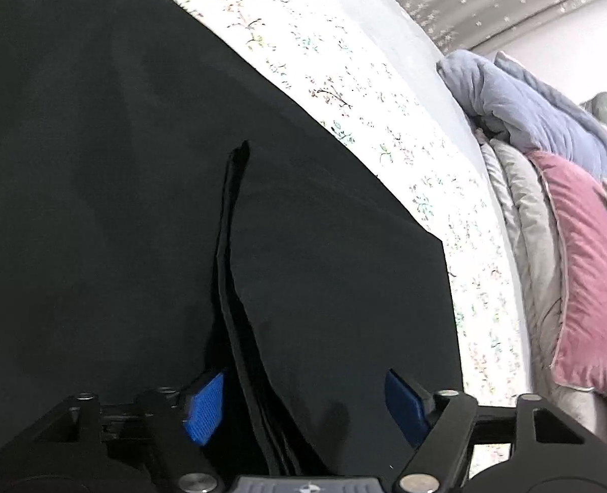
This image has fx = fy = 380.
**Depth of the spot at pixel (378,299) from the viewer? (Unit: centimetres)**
22.9cm

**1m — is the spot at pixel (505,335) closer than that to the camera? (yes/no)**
yes

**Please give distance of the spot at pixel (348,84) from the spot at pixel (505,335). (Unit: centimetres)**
36.5cm

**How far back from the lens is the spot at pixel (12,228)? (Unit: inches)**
4.1in

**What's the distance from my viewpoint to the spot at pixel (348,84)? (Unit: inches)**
14.1in

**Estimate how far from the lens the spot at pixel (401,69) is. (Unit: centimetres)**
56.4cm

